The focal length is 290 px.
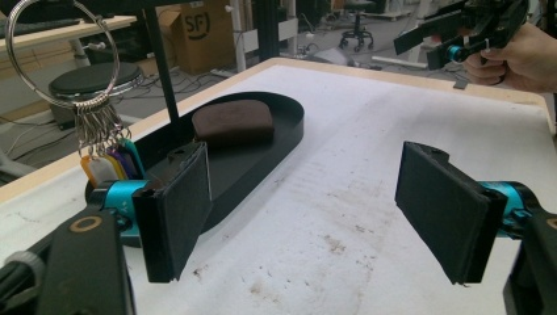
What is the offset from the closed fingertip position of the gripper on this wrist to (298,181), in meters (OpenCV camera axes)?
(0.013, 0.019, 0.203)

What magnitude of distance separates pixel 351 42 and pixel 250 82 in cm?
299.4

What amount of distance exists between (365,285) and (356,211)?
0.251 feet

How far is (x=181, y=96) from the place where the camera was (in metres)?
2.20

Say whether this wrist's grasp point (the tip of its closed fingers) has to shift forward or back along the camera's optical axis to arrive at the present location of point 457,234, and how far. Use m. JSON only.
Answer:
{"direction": "back", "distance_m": 0.039}

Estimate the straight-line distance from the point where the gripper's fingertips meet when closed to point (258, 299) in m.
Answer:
0.14

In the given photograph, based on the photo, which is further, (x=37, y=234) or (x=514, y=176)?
(x=514, y=176)

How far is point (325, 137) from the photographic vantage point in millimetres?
393

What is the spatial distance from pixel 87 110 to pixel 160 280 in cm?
23.6

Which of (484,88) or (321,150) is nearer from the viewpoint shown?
(321,150)

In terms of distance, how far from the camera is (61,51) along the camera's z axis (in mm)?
1548

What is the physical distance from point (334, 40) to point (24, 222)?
3.45 m

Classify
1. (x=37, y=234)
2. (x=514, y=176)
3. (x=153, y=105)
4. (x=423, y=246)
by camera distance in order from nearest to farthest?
1. (x=423, y=246)
2. (x=37, y=234)
3. (x=514, y=176)
4. (x=153, y=105)

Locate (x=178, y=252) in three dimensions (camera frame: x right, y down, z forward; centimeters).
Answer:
(-2.7, 2.6, 7.7)

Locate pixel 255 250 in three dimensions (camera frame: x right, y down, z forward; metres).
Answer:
(-0.020, 0.079, 0.244)

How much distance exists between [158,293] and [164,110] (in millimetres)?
369

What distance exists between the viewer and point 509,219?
74mm

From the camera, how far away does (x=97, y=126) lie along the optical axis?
0.855ft

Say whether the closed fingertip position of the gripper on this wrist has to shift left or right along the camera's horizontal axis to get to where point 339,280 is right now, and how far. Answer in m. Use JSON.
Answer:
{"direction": "right", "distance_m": 0.037}

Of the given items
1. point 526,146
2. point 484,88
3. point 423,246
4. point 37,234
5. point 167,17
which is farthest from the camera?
point 167,17

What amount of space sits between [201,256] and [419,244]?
0.19 metres

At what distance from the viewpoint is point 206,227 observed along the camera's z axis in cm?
26.1

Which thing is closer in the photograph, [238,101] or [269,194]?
[269,194]

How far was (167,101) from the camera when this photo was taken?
35.1cm

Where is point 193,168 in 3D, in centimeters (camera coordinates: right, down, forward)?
(-2.7, 0.4, 9.0)

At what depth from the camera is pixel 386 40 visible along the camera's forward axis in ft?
10.65

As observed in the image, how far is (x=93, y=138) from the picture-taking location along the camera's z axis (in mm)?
262
